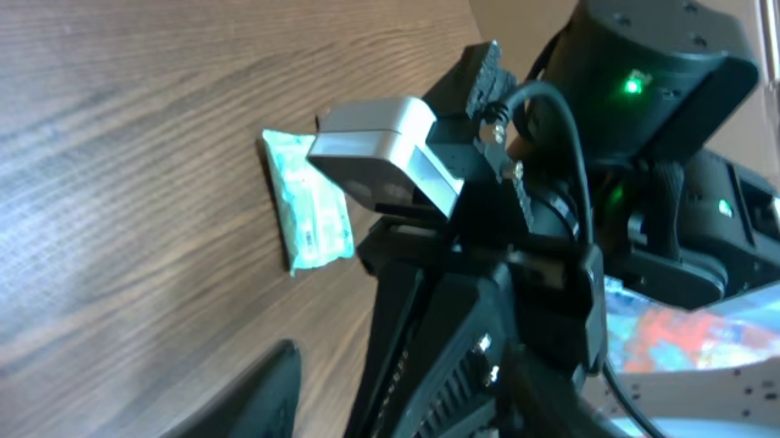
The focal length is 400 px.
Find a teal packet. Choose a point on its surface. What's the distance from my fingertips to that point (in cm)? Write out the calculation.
Where the fingertips would meet: at (387, 359), depth ≈ 9.5 cm
Teal packet: at (310, 198), depth ≈ 37.1 cm
Ahead = object depth - fingertip depth = 37.1 - 9.5 = 27.6 cm
Right of the fingertips ≈ -7.5 cm
Down from the fingertips ≈ -5.3 cm
Straight-line distance = √(ahead² + right² + down²) = √(27.6² + (-7.5)² + (-5.3)²) = 29.1 cm
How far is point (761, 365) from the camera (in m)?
0.337
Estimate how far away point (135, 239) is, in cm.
27.3
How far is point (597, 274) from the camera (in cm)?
13.6
